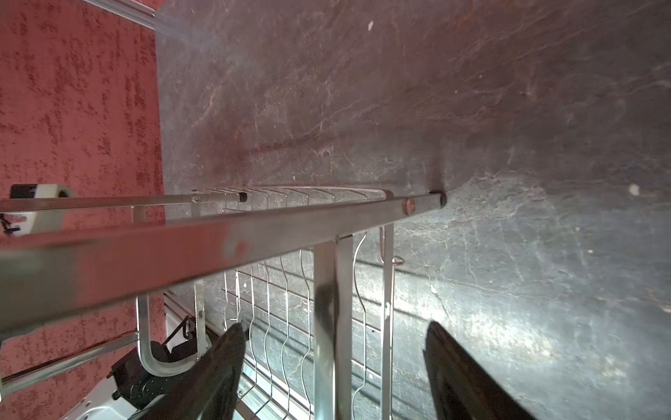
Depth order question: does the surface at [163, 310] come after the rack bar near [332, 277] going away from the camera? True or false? True
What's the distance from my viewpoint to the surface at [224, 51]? Around 41.5 cm
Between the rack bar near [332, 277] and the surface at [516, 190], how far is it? Around 16.3 cm
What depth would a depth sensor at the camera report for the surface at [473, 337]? Around 19.6 cm
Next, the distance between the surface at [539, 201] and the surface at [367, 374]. Around 23.1 cm
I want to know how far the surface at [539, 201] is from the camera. Around 16.5 cm
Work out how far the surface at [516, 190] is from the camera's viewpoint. Around 17.3 cm
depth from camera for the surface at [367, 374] Around 26.5 cm
